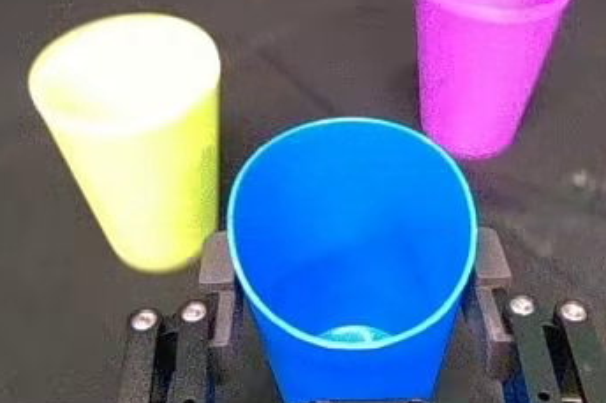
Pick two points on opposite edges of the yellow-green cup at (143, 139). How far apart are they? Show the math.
Real span ≈ 5.6 cm
Opposite edges: (74, 177), (217, 100)
Span in pixels = √((217 − 74)² + (177 − 100)²) = 162 px
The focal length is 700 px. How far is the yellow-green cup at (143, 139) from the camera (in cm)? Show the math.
Distance = focal length × real span ÷ span in pixels = 700 × 5.6 ÷ 162 = 24.2 cm
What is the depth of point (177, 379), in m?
0.151
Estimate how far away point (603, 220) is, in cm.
28.9
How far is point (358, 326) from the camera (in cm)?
23.9
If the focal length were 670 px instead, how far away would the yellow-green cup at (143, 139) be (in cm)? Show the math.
Distance = focal length × real span ÷ span in pixels = 670 × 5.6 ÷ 162 = 23.2 cm
